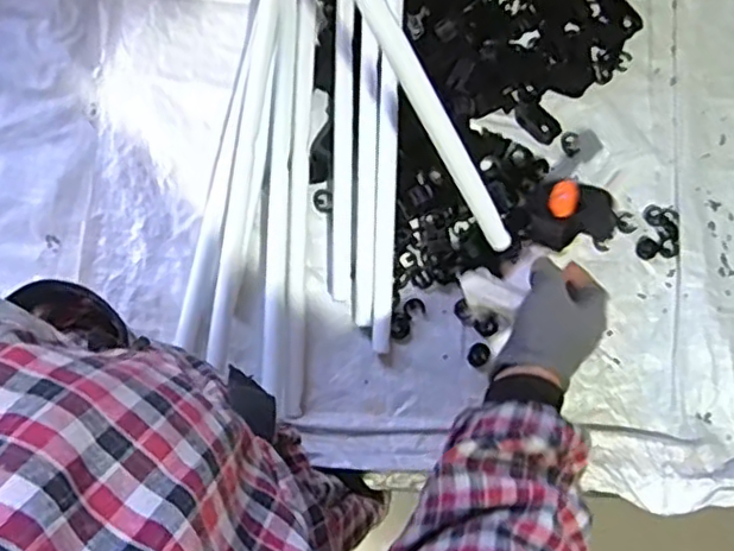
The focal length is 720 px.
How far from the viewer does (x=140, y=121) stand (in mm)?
638

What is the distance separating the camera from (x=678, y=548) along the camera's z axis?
1.36 m

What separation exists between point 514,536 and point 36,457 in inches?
11.03

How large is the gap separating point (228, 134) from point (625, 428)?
446 mm

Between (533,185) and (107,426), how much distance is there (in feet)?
1.74

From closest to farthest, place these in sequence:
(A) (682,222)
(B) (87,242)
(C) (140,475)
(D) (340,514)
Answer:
1. (C) (140,475)
2. (D) (340,514)
3. (B) (87,242)
4. (A) (682,222)

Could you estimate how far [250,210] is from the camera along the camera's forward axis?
0.64 meters

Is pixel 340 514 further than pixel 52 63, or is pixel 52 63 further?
pixel 52 63

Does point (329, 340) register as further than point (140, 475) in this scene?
Yes

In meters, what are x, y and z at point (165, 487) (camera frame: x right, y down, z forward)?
(-0.060, 0.063, 0.215)

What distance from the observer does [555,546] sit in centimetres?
40.3

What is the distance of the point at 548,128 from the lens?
0.69 meters

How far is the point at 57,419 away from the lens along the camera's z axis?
213 millimetres

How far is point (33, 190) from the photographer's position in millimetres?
617

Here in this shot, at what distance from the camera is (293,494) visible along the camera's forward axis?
0.37 m

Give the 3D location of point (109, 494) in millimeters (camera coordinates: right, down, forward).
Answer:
(-73, 62, 204)

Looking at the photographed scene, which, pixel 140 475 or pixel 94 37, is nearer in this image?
pixel 140 475

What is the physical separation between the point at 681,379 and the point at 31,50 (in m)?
0.66

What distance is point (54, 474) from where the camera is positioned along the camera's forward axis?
193 millimetres

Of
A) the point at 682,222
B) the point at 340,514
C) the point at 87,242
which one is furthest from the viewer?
the point at 682,222

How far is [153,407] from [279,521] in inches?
2.57

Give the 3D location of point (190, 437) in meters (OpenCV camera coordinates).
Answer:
(-0.059, 0.055, 0.243)

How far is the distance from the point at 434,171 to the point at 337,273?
5.40 inches
